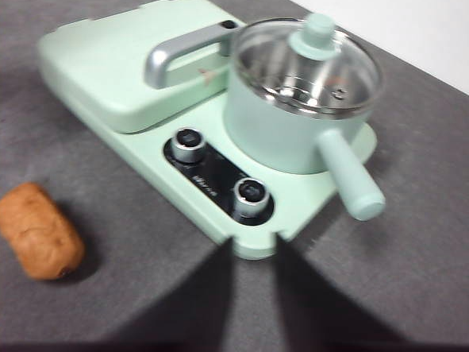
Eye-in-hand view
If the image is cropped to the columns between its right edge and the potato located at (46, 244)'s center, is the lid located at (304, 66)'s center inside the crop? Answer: Yes
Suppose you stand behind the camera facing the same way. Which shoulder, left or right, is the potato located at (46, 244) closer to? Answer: Left
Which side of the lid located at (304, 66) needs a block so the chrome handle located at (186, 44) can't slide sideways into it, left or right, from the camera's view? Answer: Left
